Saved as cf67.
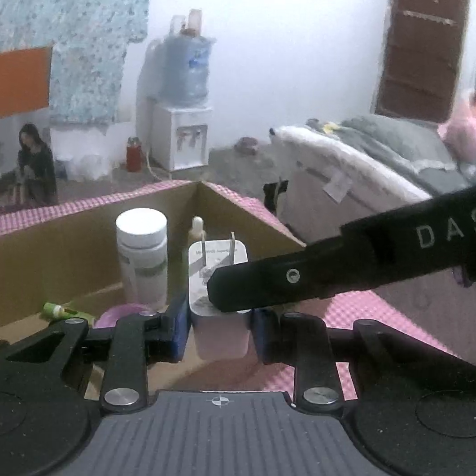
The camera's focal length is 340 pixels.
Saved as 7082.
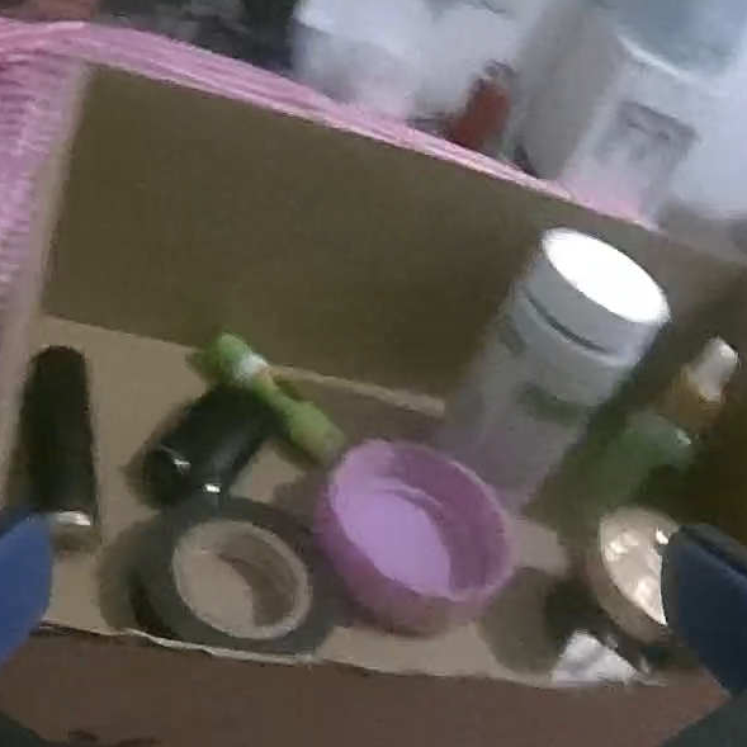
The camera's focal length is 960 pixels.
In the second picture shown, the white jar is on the right.
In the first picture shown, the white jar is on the left.
